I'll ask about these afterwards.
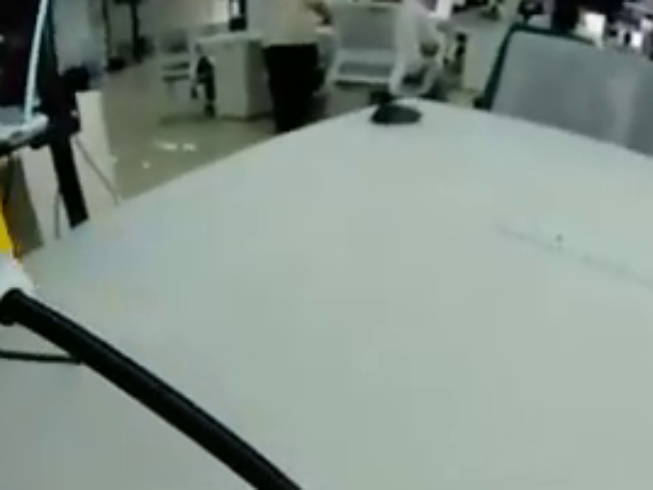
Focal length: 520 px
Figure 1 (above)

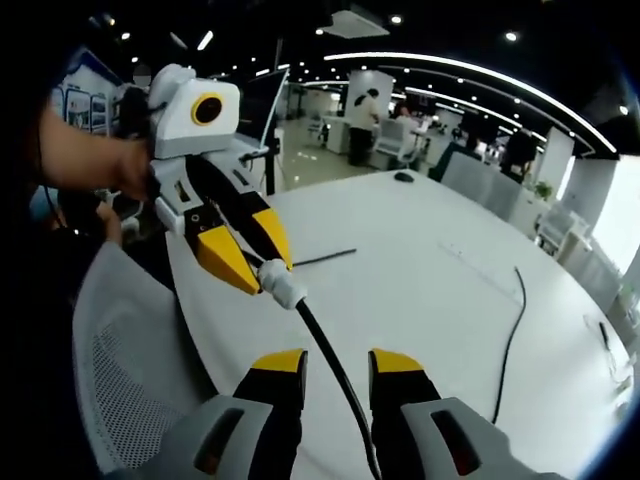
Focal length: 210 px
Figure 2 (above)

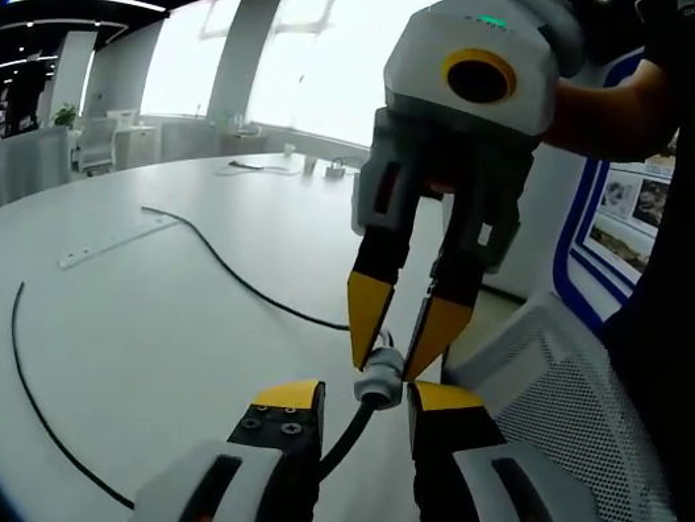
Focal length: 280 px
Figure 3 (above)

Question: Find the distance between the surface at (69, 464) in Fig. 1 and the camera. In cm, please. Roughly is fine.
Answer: 27 centimetres

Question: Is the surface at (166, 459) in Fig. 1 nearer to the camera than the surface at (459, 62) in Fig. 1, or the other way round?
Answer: The surface at (166, 459) in Fig. 1

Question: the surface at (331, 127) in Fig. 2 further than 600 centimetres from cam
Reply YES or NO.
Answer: NO

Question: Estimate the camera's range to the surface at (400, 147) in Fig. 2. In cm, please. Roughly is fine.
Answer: 256 centimetres

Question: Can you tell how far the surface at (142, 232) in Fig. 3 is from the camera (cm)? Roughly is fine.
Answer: 46 centimetres

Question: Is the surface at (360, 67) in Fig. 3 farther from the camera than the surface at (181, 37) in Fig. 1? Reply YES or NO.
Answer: NO

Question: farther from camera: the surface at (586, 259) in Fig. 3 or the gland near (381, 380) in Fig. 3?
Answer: The surface at (586, 259) in Fig. 3

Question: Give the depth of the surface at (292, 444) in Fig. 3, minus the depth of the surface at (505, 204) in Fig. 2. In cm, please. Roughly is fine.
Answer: -72 centimetres

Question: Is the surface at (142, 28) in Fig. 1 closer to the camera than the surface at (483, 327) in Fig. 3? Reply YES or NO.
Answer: NO

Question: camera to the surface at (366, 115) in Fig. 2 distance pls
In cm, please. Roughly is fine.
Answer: 283 centimetres

